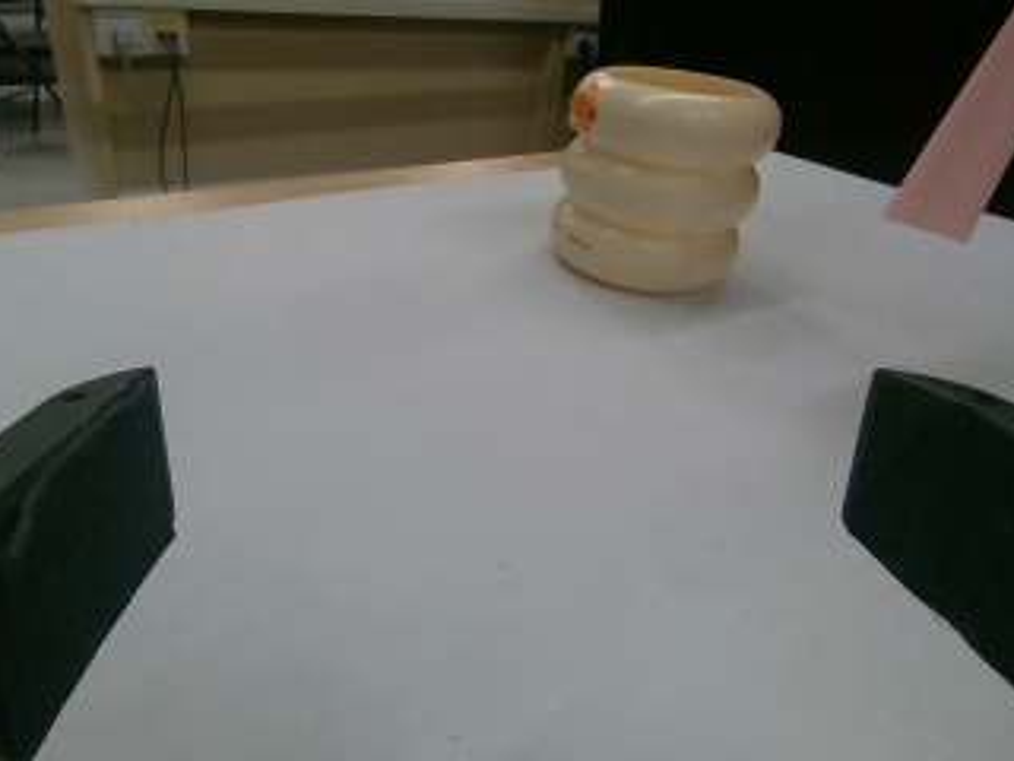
The container is approximately 0.10 metres in width.
The camera depth at the container is 0.33 metres.
The camera sees the pink handle at a depth of 0.25 metres.
